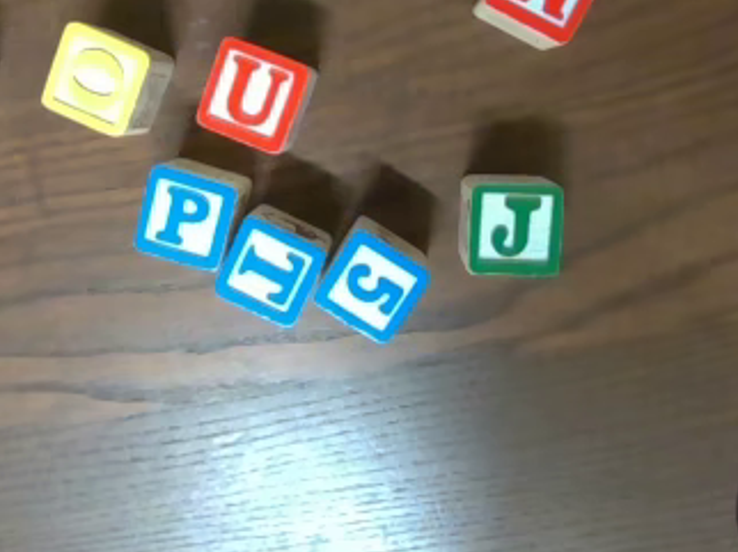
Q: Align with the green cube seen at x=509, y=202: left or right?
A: Right.
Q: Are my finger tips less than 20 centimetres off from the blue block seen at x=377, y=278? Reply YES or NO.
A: YES.
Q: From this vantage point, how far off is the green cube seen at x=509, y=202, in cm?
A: Roughly 24.2 centimetres.
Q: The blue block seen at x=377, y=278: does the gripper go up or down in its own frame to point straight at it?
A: Down.
